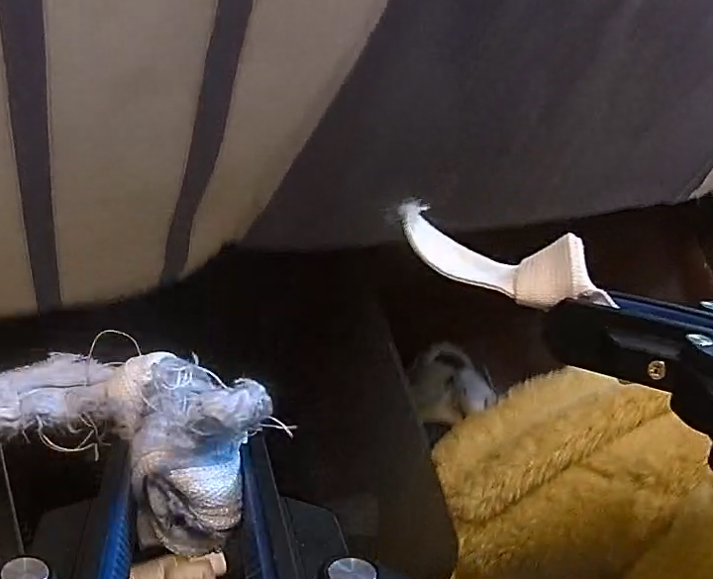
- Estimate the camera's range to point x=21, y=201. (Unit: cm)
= 16.2
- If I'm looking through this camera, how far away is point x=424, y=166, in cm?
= 25.5
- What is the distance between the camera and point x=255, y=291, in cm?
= 29.4
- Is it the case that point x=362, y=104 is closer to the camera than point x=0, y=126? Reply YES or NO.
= NO
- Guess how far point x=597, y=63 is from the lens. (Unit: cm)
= 23.0
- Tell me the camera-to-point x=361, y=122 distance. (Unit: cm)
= 20.7
